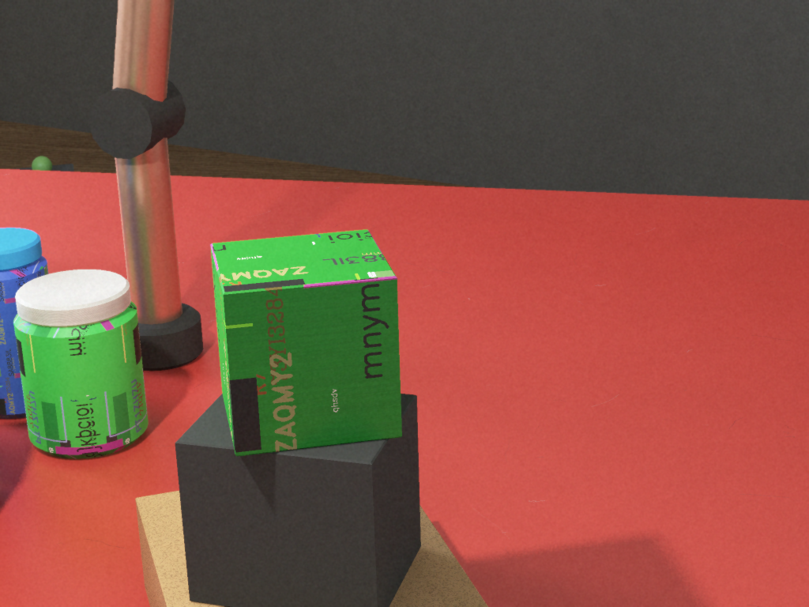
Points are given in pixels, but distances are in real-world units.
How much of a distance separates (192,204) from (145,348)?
0.446 meters

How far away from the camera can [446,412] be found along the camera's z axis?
1.039 m

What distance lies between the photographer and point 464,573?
2.385 ft

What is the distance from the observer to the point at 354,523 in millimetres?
666

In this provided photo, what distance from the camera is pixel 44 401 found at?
97.0 cm

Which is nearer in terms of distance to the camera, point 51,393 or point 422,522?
point 422,522

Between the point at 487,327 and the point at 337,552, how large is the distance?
0.533 m

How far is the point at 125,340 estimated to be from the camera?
97.3cm

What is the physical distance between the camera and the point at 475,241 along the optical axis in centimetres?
139.6

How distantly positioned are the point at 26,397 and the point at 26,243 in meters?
0.112

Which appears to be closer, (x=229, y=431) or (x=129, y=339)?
(x=229, y=431)

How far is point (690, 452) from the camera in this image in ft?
3.186

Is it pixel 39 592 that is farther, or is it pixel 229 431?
pixel 39 592

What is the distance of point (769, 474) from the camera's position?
3.080 feet

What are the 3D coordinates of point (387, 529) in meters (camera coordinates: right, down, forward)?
(-0.008, 0.108, 0.686)

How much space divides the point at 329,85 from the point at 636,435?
3.974m

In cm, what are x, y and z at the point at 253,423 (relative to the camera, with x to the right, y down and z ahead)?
(-6.8, 5.4, 65.6)
